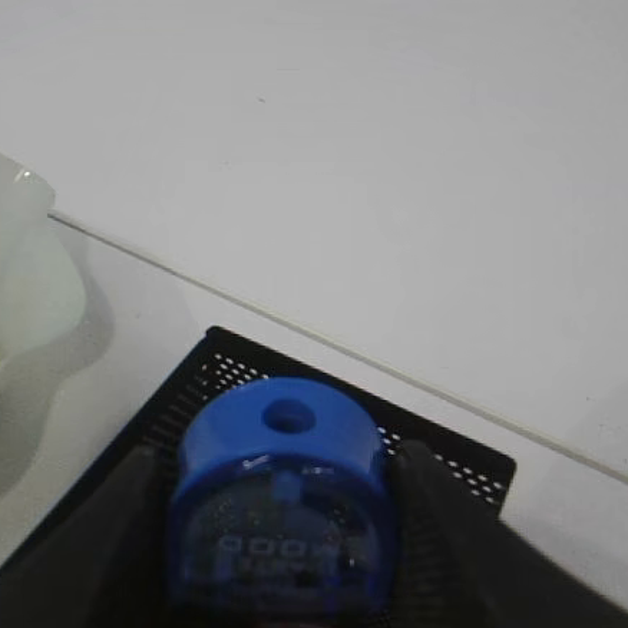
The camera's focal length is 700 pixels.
The blue pencil sharpener is roughly 0.031 m across.
The blue pencil sharpener appears at a camera distance of 0.100 m.
